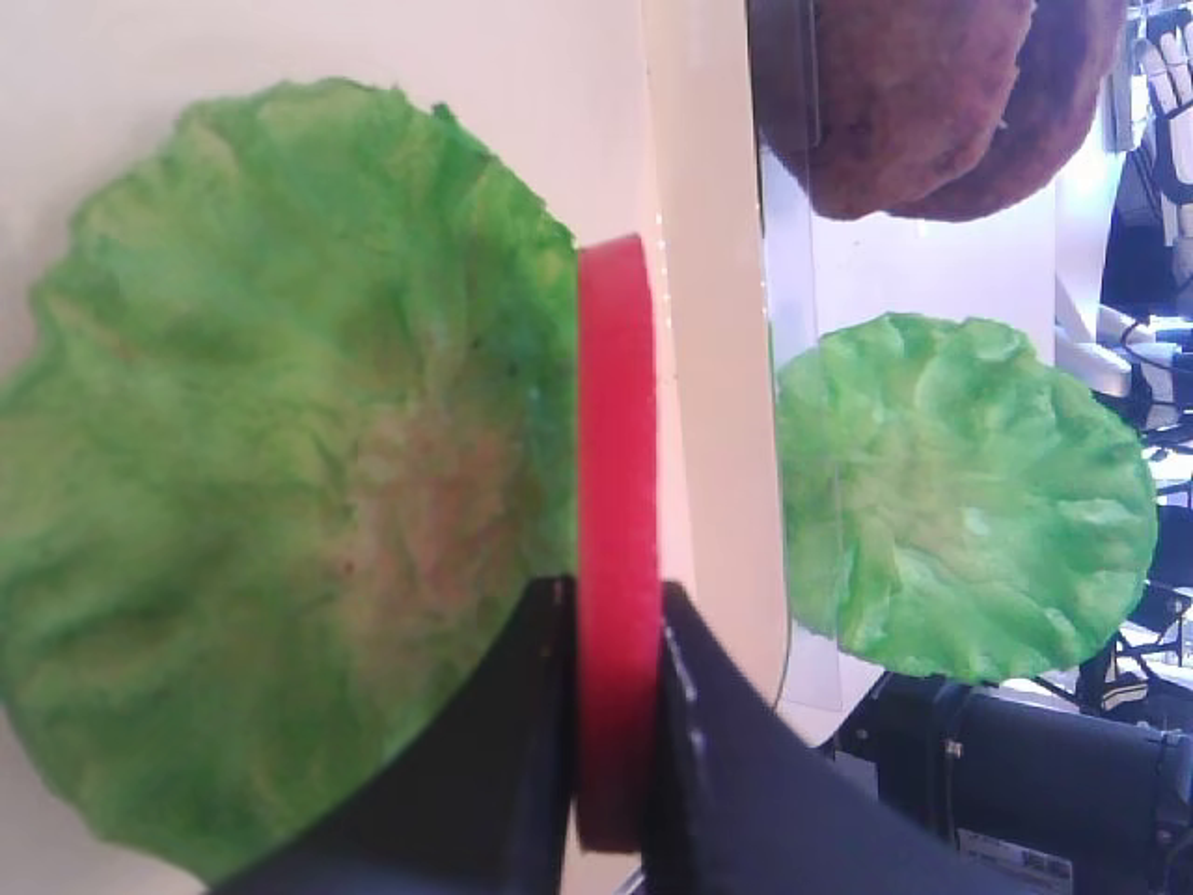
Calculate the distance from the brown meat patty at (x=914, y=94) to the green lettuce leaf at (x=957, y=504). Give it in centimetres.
12.5
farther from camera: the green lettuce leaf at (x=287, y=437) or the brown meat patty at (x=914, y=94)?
brown meat patty
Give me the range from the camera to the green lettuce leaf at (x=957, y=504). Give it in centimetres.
27.5
